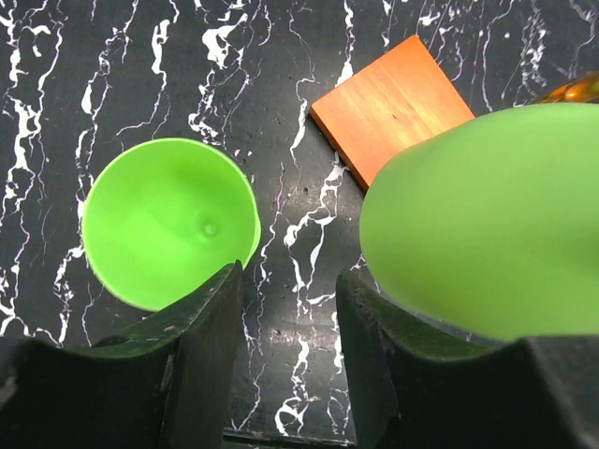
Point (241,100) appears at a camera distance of 34.1 cm.
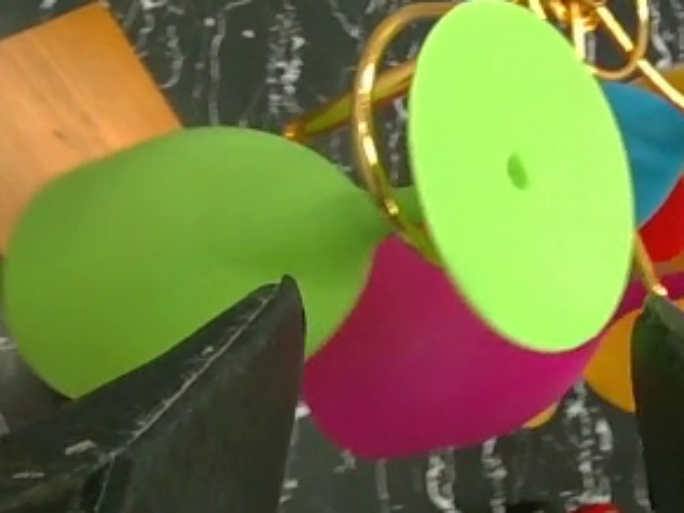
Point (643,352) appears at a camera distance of 13.0 cm.
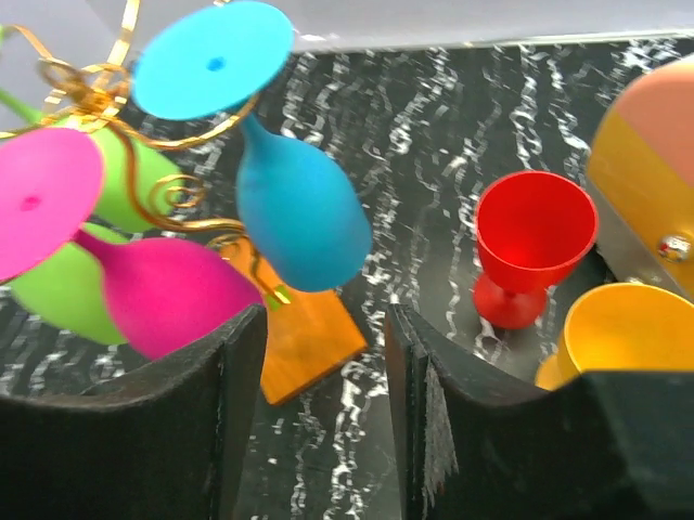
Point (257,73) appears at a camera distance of 17.3 cm.
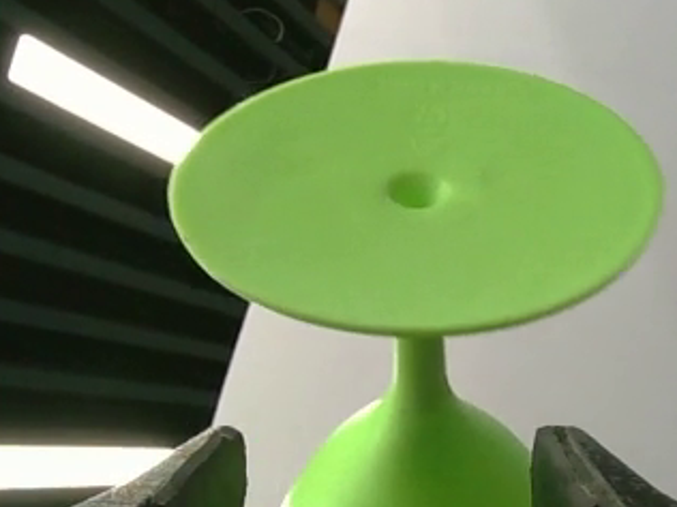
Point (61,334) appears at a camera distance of 219.9 cm.
